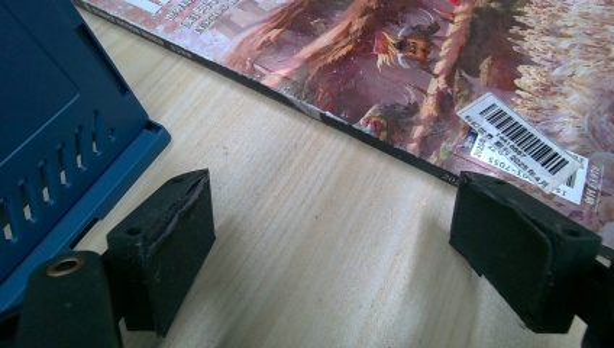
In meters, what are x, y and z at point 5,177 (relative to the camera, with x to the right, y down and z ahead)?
(-0.081, 0.001, 0.083)

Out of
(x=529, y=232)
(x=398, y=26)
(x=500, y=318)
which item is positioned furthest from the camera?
(x=398, y=26)

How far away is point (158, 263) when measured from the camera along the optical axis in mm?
63

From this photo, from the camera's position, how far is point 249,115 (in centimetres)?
12.6

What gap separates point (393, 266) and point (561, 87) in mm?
105

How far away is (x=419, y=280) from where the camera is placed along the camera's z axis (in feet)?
0.31

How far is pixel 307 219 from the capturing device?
0.343 feet

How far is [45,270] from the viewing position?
2.28 inches

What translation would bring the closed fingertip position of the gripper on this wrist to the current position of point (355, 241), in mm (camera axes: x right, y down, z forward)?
(6, 14, -12)

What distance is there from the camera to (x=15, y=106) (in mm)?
79

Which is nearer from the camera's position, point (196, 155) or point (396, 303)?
point (396, 303)

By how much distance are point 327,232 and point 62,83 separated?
89mm

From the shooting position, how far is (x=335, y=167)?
0.375 feet

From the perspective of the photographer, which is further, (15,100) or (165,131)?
(165,131)

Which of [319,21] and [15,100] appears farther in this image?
[319,21]

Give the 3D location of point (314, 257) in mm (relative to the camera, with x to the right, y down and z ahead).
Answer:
(3, 26, 99)

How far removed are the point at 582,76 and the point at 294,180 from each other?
0.425 feet

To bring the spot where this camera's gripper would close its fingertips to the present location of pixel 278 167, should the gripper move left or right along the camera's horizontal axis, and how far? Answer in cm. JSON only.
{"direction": "left", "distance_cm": 2.0}

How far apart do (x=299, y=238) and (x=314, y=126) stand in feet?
0.15

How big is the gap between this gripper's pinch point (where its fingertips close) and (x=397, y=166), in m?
0.03

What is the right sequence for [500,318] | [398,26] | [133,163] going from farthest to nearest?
1. [398,26]
2. [133,163]
3. [500,318]

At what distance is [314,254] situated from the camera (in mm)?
99

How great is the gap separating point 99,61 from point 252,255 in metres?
0.07

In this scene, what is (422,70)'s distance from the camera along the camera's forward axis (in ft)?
0.42

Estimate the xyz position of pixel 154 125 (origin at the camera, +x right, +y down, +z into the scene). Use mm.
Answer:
(-58, -19, 120)

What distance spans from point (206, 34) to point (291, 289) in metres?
0.12

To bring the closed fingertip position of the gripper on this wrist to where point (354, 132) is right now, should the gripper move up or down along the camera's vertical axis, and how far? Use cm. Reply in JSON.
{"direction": "up", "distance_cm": 2.3}
